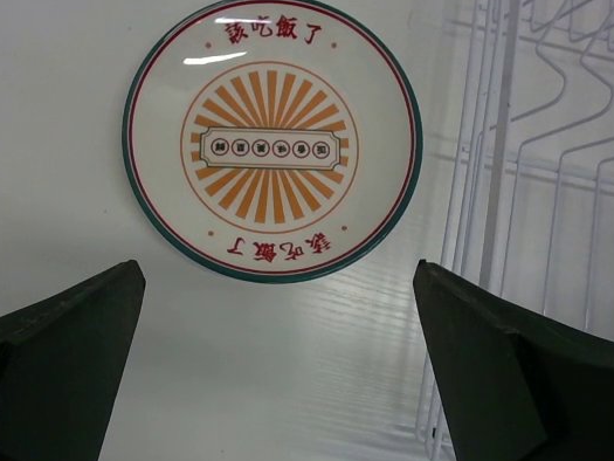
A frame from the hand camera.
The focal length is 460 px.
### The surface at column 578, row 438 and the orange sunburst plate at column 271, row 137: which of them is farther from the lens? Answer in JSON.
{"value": "orange sunburst plate at column 271, row 137"}

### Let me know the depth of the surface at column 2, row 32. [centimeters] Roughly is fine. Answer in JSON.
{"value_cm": 31}

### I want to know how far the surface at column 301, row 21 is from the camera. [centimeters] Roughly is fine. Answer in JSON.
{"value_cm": 32}

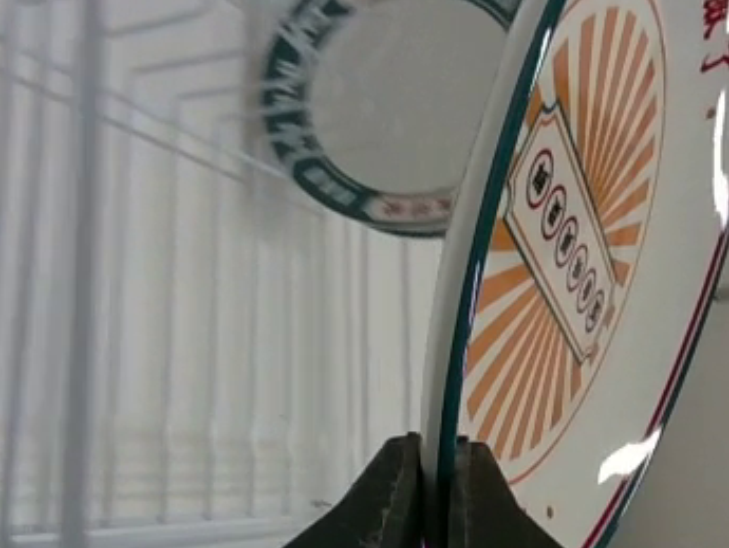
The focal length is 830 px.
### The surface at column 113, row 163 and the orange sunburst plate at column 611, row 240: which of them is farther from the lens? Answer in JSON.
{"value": "surface at column 113, row 163"}

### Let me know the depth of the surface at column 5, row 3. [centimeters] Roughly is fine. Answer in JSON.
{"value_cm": 39}

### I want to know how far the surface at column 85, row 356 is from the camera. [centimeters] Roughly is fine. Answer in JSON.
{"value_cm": 39}

